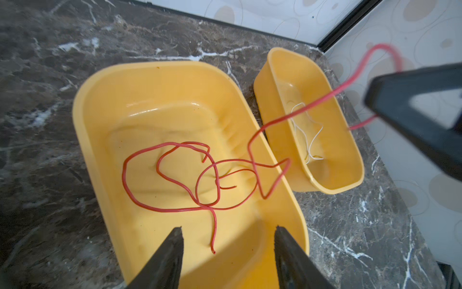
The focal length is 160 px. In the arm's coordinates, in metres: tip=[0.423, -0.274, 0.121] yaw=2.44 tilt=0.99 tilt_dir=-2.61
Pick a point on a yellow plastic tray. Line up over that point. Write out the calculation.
Yellow plastic tray: pixel (142, 105)
Where the gripper would land: (183, 233)
Gap right in the picture ~ -0.068 m
Gap up in the picture ~ 0.127 m
Picture right, in the arm's axes = (cos(yaw), sin(yaw)) = (cos(2.44), sin(2.44)) = (-0.764, 0.645)
Picture up, in the arm's axes = (-sin(yaw), cos(yaw)) = (-0.645, -0.764)
Move = gap right * picture right + gap up * picture up = -0.068 * (-0.764, 0.645) + 0.127 * (-0.645, -0.764) = (-0.030, -0.141) m
Target = tip + move = (0.423, -0.274) + (-0.030, -0.141) = (0.393, -0.415) m
Distance to move = sqrt((-0.030)**2 + (-0.141)**2) = 0.144 m
Lined up to begin with (within 0.02 m)? 0.144 >= 0.02, so no
